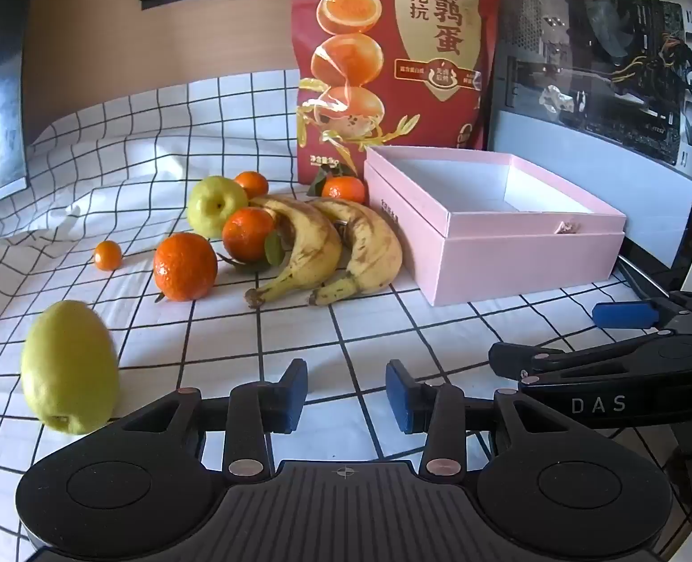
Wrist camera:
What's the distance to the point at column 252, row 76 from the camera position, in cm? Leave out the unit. 39.5
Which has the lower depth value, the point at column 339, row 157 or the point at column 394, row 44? point at column 394, row 44
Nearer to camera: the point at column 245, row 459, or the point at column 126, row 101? point at column 245, row 459
